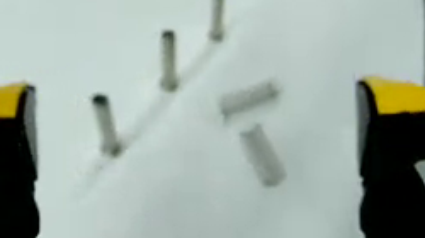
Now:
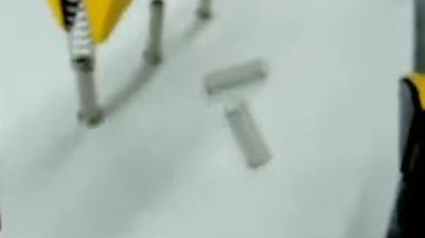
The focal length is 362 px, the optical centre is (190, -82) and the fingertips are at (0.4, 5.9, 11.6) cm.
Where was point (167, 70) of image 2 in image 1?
[183, 95]
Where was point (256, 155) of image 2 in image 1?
[270, 175]
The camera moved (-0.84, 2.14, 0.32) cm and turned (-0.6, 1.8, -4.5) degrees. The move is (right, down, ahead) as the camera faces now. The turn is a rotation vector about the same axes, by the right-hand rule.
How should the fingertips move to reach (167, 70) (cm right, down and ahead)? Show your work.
In image 1: (183, 95)
Lens distortion: too large to triangulate
Depth by eye ≈ 26.7 cm
Right of the camera ≈ -1.8 cm
Down from the camera ≈ 12.0 cm
Offset = (right, down, depth) - fingertips = (-1.8, 12.0, 26.7) - (0.4, 5.9, 11.6) = (-2.2, 6.1, 15.1) cm
Between the fingers? no
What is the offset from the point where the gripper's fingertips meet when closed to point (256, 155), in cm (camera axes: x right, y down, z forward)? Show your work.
In image 1: (270, 175)
Lens distortion: too large to triangulate
Depth by eye ≈ 19.5 cm
Right of the camera ≈ 4.3 cm
Down from the camera ≈ 15.4 cm
Offset = (right, down, depth) - fingertips = (4.3, 15.4, 19.5) - (0.4, 5.9, 11.6) = (3.9, 9.5, 7.9) cm
Between the fingers? no
